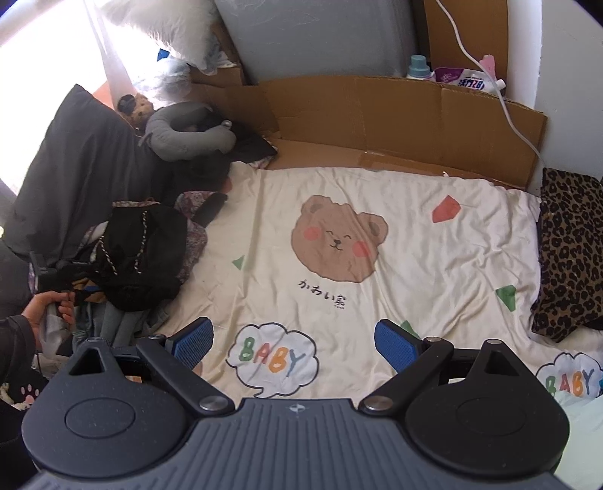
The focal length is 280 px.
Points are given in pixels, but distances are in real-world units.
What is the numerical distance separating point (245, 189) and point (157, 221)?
24.9cm

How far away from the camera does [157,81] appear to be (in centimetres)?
66.2

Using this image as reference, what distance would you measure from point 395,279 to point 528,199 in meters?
0.391

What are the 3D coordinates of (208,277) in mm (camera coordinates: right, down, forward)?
(-207, 49, 624)

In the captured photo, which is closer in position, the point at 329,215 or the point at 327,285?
the point at 327,285

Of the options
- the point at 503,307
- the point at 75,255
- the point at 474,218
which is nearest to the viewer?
the point at 503,307

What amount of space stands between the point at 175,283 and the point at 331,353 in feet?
1.249

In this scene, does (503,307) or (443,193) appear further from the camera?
(443,193)

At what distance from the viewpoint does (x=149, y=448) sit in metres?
0.039

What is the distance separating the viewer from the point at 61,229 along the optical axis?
573mm

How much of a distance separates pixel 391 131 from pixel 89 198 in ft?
2.772

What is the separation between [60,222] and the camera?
0.568 meters

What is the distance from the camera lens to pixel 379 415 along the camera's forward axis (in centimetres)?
5.5

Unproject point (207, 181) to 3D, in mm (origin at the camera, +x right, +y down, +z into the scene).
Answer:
(-241, -201, 698)

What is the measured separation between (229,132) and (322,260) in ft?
1.725

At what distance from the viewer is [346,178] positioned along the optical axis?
66.9 cm

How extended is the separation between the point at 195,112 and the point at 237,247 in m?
0.527

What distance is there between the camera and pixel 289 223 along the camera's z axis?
0.644 m

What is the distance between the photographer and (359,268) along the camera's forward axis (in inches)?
21.00

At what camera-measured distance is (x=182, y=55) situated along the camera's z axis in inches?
24.21

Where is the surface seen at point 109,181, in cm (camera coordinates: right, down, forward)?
(-54.6, -21.9, 65.7)

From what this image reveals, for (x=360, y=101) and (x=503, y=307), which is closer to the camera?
(x=503, y=307)

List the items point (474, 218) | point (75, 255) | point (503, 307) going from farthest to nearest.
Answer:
point (75, 255), point (474, 218), point (503, 307)
